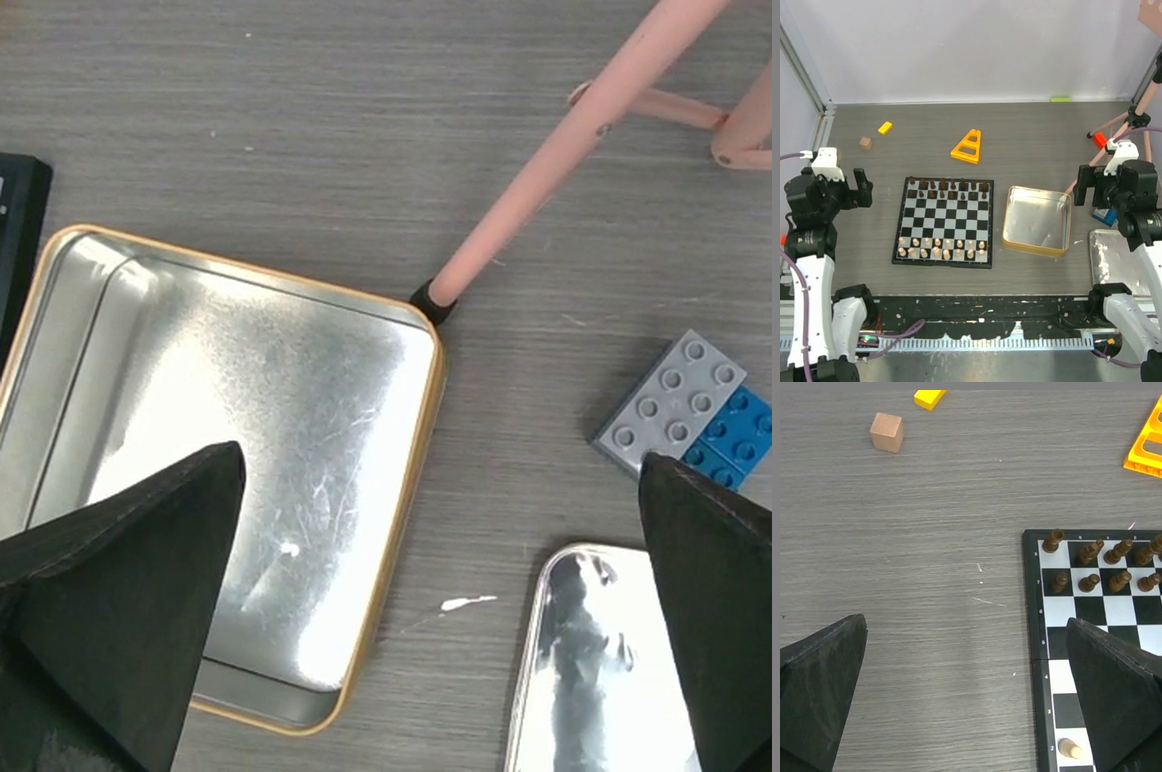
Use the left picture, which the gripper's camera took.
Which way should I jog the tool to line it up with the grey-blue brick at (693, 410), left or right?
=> Right.
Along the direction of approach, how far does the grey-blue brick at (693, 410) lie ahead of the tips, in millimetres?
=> Roughly 99 millimetres.
